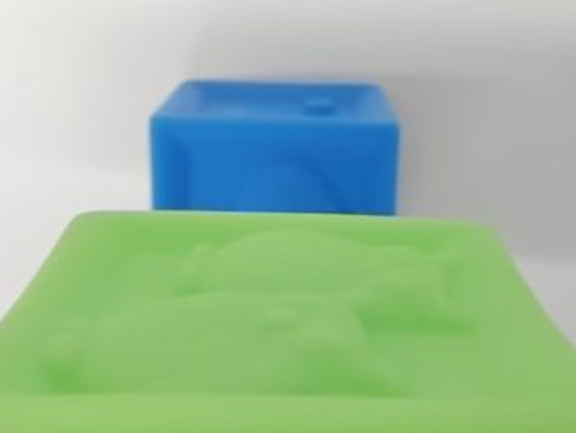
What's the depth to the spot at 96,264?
Around 0.094 m.
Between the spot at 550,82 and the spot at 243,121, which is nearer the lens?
Going with the spot at 243,121.
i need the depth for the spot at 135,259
It's 0.096 m away.
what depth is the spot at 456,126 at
Maybe 0.239 m.
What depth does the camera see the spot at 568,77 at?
It's roughly 0.235 m from the lens.
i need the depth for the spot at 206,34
Around 0.234 m.
